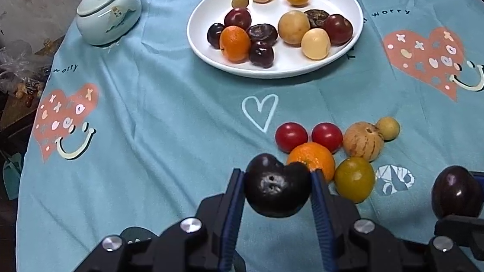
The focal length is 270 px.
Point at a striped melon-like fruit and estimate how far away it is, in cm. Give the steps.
Position in the image: (363, 140)
Edges: (343, 135), (383, 146)
Size in the image = √((383 − 343)² + (146 − 135)²) = 41 px
True size ≈ 4.0 cm
Distance = focal length × true size ÷ size in the image = 270 × 4.0 ÷ 41 = 26.3 cm
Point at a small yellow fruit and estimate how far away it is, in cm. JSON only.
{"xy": [388, 128], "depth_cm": 25.9}
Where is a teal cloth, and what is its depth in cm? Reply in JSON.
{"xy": [173, 110], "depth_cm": 31.2}
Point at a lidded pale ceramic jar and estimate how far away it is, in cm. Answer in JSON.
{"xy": [109, 12], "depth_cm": 37.3}
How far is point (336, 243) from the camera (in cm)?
7.4
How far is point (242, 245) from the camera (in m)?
0.219
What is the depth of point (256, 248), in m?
0.217
